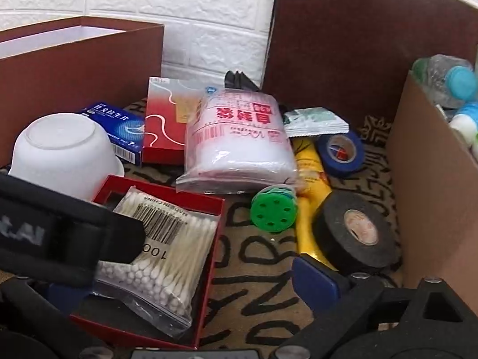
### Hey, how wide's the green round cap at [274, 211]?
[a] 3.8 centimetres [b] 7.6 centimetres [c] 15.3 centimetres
[a]

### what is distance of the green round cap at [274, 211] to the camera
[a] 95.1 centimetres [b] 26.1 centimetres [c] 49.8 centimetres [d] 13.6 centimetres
[b]

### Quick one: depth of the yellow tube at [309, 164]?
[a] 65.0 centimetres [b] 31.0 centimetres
[b]

